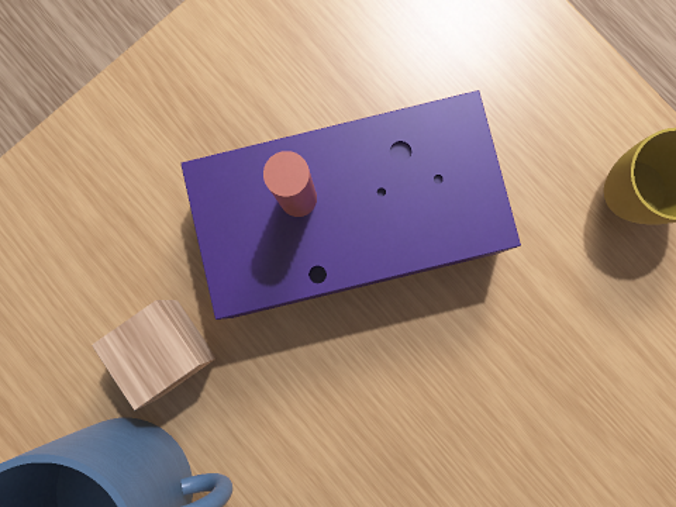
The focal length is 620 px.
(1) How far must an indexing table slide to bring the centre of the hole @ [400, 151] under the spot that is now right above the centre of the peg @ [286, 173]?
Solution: 6.3 centimetres
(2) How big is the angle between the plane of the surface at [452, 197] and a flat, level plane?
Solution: 0 degrees
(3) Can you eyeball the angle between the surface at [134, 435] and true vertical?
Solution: 2 degrees
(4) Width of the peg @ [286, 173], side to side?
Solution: 2.1 centimetres
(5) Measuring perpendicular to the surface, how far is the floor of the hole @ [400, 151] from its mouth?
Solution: 0.4 centimetres
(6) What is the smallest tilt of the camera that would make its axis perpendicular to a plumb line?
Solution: 85 degrees
